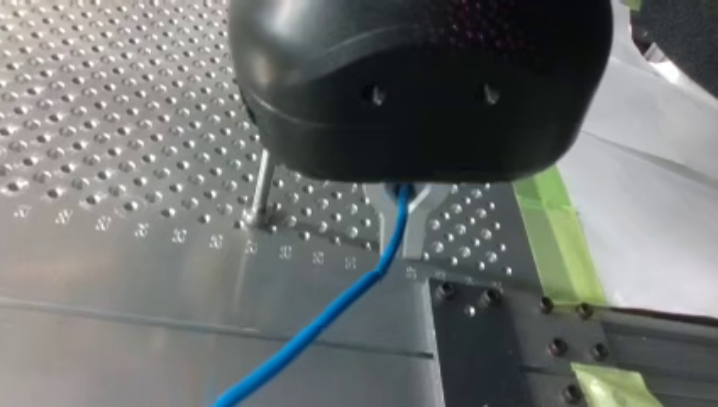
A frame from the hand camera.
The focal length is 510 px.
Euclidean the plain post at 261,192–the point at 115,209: 0.081 metres
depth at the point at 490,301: 0.315 metres
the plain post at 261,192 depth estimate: 0.299 metres
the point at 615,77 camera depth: 0.656 metres
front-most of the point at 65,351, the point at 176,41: The point at 65,351
